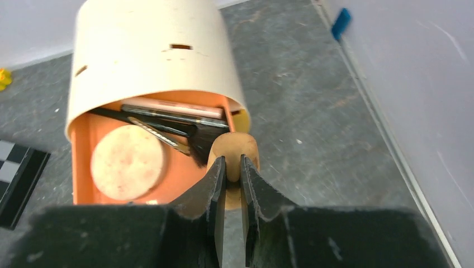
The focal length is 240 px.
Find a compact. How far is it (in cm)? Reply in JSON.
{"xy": [127, 161], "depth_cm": 28.0}
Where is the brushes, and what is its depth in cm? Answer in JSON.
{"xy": [167, 127], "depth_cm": 28.7}
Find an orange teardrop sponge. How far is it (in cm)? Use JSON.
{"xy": [235, 148], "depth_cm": 15.2}
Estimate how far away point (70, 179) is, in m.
0.485
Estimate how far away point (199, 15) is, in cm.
29.6
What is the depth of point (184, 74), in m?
0.245
